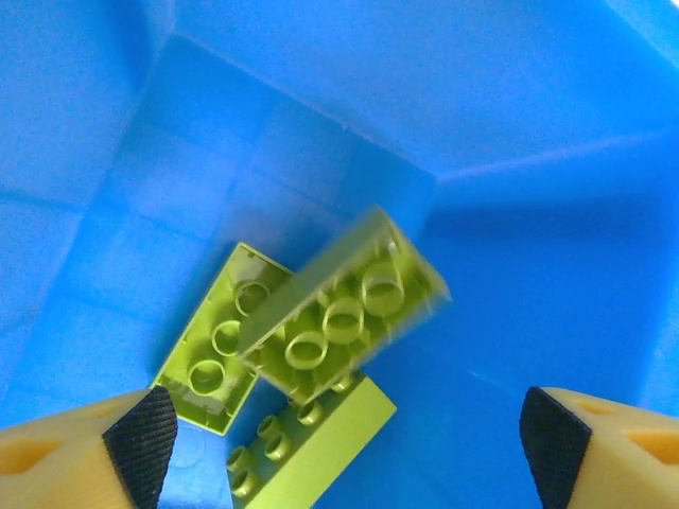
Operator: Does nudging the green lego at [208, 382] toward the right edge of the picture mean closing in on the green brick at [368, 285] sideways?
Robot: Yes.
Operator: Moving from the green lego at [208, 382] to the green brick at [368, 285], does the horizontal pixel coordinate increase?
Robot: Yes.
Operator: With y measured upward from the image's bottom edge, is the y of the green lego at [208, 382] less than the y of the green brick at [368, 285]?
Robot: Yes.
